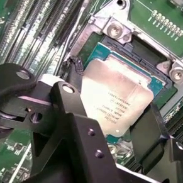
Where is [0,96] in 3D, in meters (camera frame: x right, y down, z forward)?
(-0.033, 0.002, 0.091)

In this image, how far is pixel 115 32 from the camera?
14.2cm

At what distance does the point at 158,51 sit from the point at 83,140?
8.7 cm

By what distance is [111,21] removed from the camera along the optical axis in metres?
0.139

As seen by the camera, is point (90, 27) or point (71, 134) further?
point (90, 27)

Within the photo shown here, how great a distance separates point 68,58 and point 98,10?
0.105 ft

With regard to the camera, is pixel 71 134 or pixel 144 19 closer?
pixel 71 134

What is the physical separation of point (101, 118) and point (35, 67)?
0.053 m

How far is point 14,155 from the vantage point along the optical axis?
0.196 metres

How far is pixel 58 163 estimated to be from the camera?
0.079 metres

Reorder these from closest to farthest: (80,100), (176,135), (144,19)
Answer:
(80,100)
(144,19)
(176,135)

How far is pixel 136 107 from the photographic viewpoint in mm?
153

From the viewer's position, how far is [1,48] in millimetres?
153

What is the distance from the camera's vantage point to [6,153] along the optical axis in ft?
0.640

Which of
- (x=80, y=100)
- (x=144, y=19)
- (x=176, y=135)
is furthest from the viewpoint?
(x=176, y=135)

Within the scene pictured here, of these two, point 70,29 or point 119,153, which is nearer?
point 70,29

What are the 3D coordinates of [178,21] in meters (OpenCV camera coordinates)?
(0.049, -0.040, 0.143)

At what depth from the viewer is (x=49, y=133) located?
0.113 meters

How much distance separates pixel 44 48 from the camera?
15.3 centimetres

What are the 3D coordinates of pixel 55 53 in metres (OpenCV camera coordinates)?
(-0.022, -0.023, 0.154)

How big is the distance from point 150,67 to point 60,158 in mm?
89

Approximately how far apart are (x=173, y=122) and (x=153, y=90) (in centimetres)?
3.3

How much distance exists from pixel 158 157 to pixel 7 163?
5.17 inches
